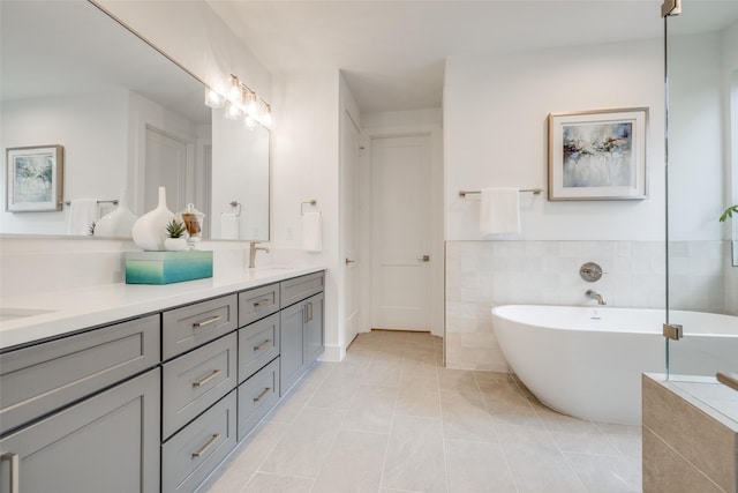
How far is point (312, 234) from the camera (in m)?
2.61
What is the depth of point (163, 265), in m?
1.40
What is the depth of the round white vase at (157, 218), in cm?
147.5
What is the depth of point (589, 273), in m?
2.41
